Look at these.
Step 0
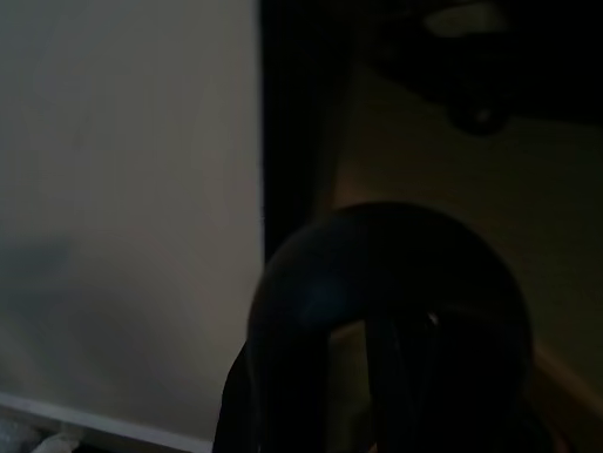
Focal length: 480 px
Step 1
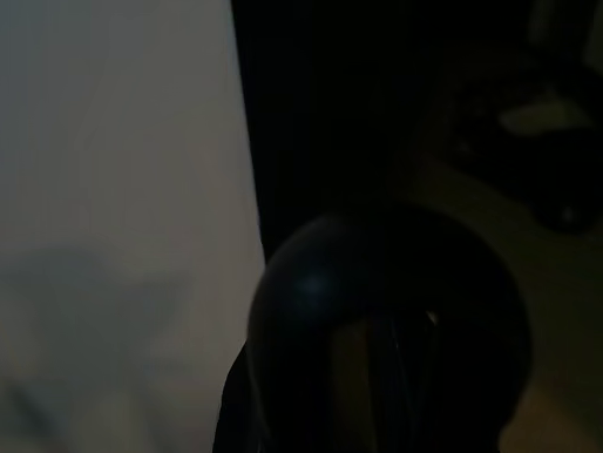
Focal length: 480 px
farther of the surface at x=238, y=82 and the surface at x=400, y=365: The surface at x=238, y=82
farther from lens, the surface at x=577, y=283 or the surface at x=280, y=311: The surface at x=577, y=283
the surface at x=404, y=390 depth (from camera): 3 in
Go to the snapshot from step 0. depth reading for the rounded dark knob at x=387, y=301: 2 in
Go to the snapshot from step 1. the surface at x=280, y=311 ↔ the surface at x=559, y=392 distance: 34 in
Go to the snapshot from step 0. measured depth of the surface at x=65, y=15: 8 in
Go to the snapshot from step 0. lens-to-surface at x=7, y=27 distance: 9 in
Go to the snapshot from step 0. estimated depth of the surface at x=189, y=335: 15 in
